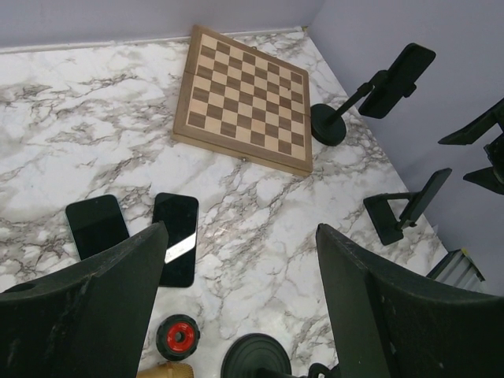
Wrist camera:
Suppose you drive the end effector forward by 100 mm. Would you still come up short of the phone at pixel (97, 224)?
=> yes
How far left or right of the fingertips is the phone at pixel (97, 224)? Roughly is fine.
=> left: 218 mm
